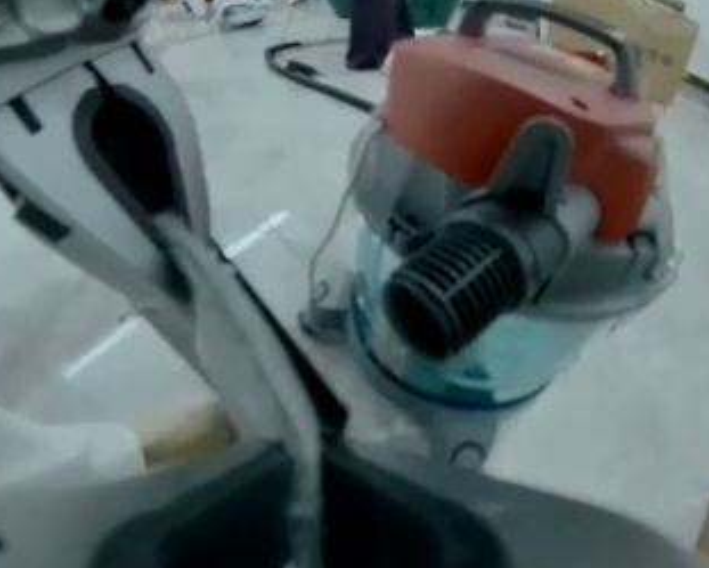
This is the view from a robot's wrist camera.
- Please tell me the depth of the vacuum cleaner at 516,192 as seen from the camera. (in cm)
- Depth: 17.0 centimetres.
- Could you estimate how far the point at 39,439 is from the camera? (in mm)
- It's roughly 261 millimetres from the lens.
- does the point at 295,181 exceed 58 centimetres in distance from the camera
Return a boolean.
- True
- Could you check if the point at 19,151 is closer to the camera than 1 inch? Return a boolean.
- False
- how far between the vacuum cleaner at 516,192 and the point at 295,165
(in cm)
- Roughly 78.5 centimetres in a straight line.
